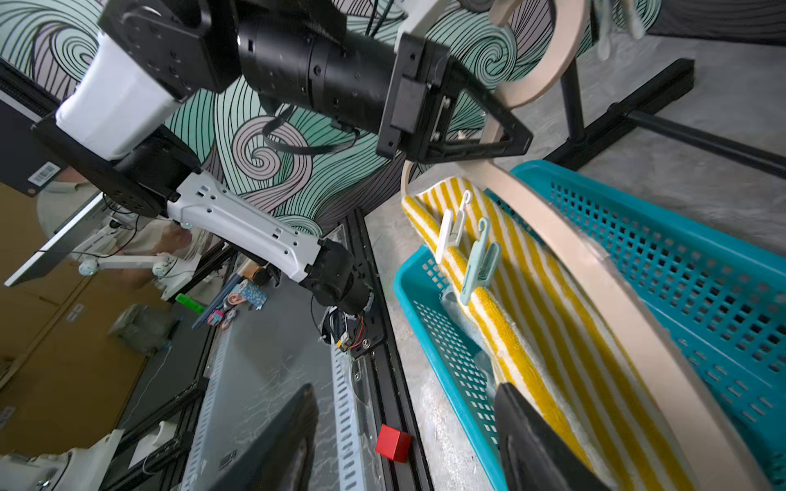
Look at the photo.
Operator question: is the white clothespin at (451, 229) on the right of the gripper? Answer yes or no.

Yes

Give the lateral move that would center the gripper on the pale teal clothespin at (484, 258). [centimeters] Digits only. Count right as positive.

+6.3

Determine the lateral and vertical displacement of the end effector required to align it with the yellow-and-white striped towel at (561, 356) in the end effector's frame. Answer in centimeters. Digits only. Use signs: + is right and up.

(+12.5, -8.4)

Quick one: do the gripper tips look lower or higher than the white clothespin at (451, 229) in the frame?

Lower

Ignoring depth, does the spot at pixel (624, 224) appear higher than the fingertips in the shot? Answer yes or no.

Yes

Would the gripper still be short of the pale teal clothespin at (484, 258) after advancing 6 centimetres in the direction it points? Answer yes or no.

Yes

